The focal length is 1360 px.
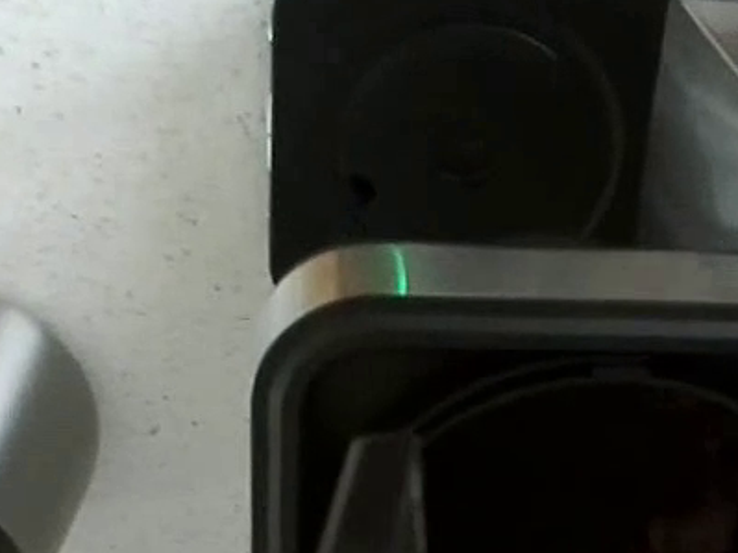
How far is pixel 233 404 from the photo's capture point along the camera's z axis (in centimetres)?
69.5

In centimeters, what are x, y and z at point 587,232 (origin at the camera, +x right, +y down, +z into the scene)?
(10.2, -2.1, 62.6)

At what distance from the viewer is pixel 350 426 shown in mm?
323

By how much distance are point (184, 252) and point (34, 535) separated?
0.489ft

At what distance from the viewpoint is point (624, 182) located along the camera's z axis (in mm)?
614

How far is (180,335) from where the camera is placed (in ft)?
2.216

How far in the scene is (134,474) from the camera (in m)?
0.712

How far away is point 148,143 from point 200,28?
5.9 centimetres

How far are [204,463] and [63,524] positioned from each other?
0.107 m

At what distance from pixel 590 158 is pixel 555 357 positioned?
30.4 centimetres

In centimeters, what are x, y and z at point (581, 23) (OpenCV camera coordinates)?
(9.2, -10.8, 58.1)

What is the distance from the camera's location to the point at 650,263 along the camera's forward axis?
0.333 m

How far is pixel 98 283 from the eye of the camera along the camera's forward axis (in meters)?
0.661

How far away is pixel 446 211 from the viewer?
0.619m

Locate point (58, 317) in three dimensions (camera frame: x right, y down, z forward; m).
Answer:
(-0.146, 0.020, 0.668)

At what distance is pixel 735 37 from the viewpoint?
20.74 inches
